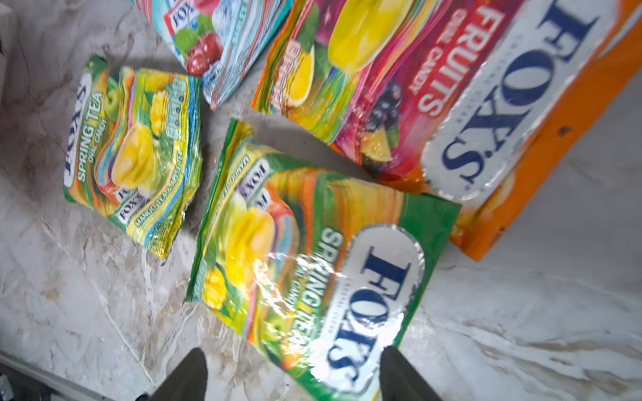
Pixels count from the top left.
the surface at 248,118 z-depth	0.197 meters
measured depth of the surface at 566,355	0.144 meters
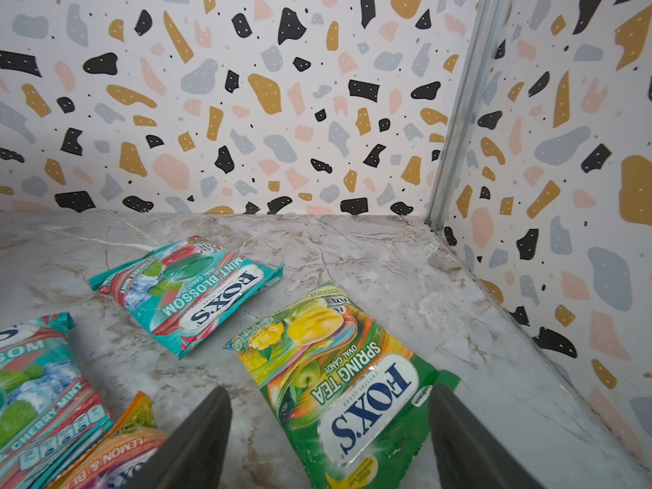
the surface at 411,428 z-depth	0.199 meters
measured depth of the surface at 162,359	0.248 meters
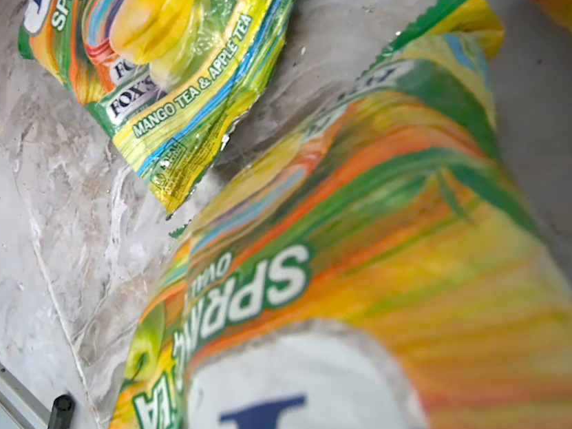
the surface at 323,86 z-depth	0.187 meters
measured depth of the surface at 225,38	0.187 meters
